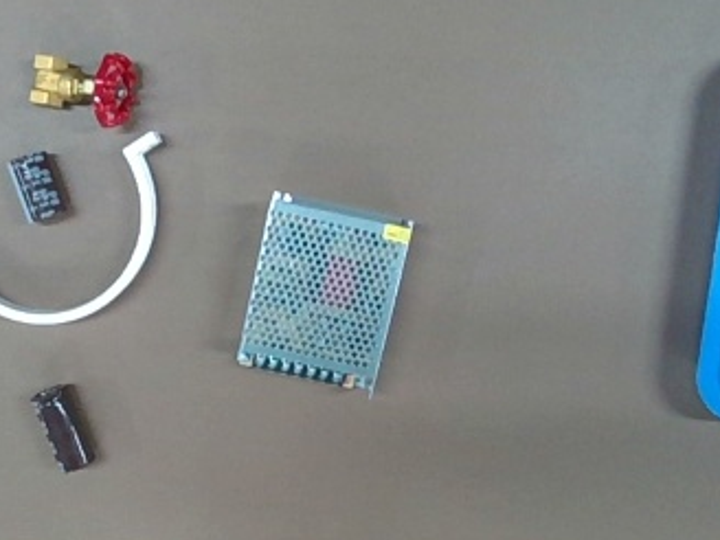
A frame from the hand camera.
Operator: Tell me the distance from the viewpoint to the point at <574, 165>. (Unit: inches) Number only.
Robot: 25.5
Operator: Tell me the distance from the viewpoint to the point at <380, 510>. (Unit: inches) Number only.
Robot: 25.8
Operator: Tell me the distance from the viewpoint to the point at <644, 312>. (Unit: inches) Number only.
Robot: 26.2
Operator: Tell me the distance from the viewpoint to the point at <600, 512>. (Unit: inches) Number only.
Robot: 26.6
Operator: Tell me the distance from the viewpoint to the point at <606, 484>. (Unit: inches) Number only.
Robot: 26.5
